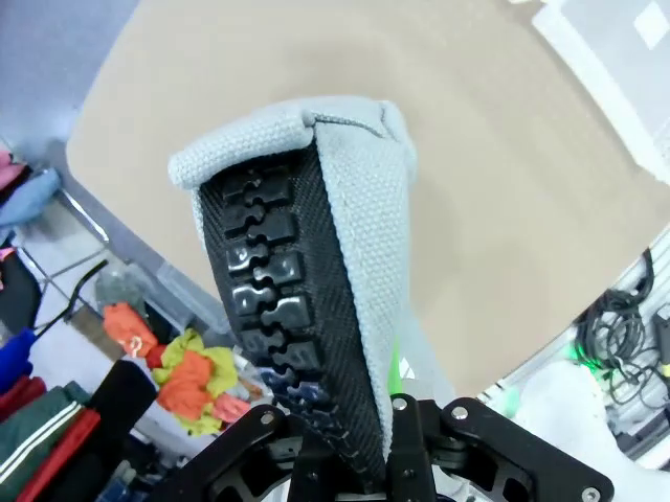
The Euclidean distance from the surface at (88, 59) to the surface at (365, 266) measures 64 inches.
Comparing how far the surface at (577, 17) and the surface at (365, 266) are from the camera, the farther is the surface at (577, 17).
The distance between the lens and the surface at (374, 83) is 12 inches.
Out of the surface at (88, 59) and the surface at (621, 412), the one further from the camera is the surface at (88, 59).
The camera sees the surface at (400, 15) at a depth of 11 inches.
